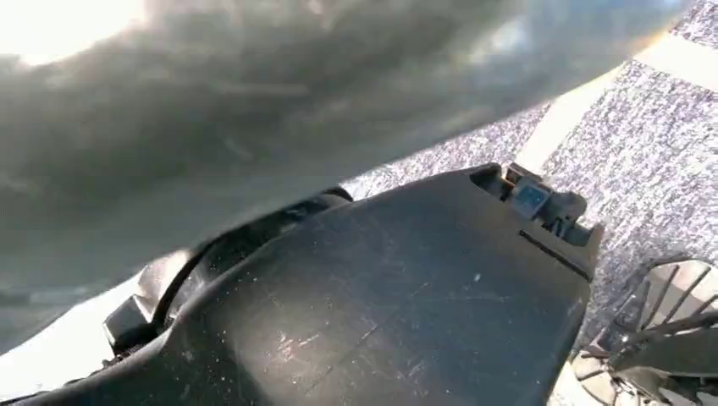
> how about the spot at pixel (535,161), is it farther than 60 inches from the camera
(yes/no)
No.
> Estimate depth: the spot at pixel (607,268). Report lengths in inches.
About 22.2 inches.
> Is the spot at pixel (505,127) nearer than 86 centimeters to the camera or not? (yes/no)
Yes.
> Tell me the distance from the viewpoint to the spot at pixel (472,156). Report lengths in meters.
About 0.666 meters.
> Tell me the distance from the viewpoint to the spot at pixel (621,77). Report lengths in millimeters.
About 542 millimeters.
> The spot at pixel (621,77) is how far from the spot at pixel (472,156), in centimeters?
About 25.0 centimeters.
